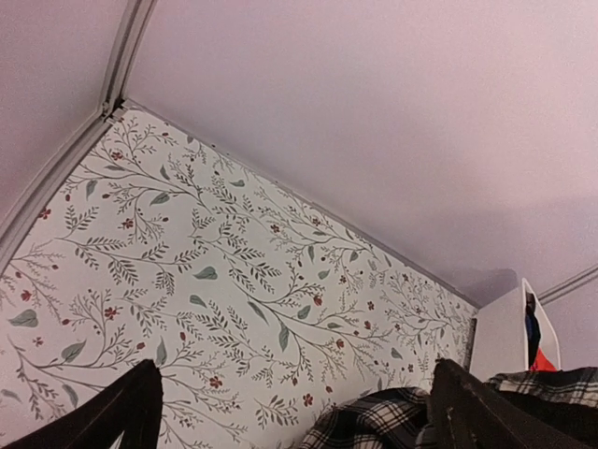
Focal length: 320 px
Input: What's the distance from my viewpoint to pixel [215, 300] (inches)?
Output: Approx. 14.7 in
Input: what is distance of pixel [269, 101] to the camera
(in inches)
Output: Approx. 17.8 in
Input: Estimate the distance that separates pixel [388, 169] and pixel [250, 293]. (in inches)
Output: Approx. 11.9 in
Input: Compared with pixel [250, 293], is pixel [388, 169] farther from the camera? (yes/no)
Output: Yes
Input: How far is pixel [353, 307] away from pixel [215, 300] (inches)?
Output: Approx. 9.3 in
